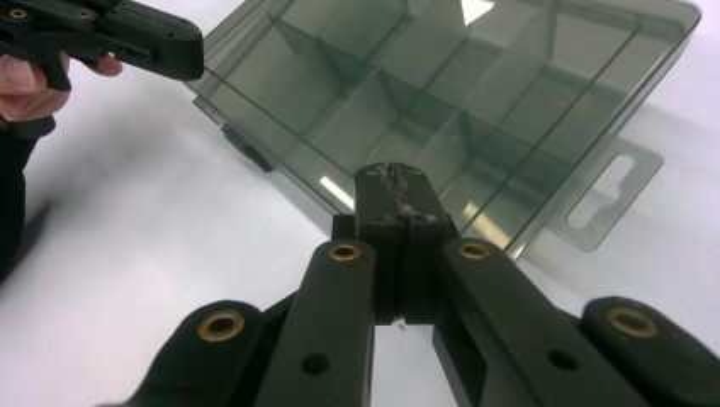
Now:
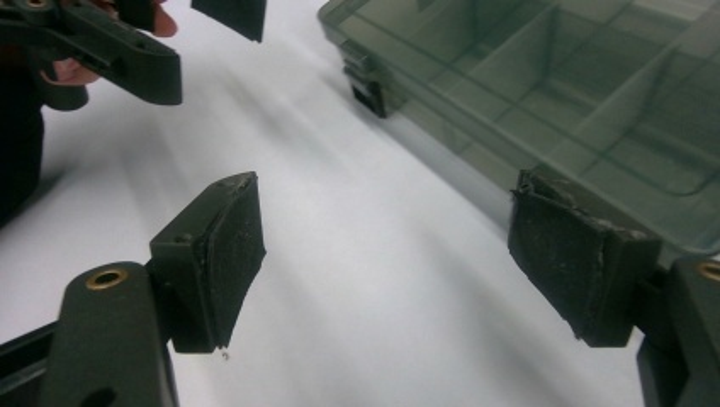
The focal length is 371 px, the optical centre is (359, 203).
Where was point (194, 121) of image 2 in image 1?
[115, 186]
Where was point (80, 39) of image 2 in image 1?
moved
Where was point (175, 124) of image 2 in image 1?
[99, 191]
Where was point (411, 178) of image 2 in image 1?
[297, 228]
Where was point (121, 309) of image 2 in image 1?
on the gripper
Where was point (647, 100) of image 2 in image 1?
[467, 143]
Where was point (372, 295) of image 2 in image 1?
hidden
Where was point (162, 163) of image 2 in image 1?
[91, 233]
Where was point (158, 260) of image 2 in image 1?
on the gripper
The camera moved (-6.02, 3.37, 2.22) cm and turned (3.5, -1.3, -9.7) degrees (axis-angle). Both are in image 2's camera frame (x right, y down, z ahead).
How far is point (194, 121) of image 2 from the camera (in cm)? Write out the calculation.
Same point in image 1: (115, 186)
Lens distortion: small
Without the rotation = (115, 186) rotated by (-3.5, 1.3, 9.7) degrees = (132, 169)
Parallax in x = 132 - 194 = -62 px
Pixels from centre = 132 - 359 = -227 px
Depth = (focal length * move right - pixels from centre * move ahead) / parallax = (371 * (-6.02) - (-227) * 2.22) / (-62) = (-2233.42 - (-503.94)) / (-62) = -1729.48 / (-62) = 27.9 cm
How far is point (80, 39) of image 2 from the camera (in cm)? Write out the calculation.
Same point in image 1: it moved, so can't triangulate
Depth: about 13.7 cm
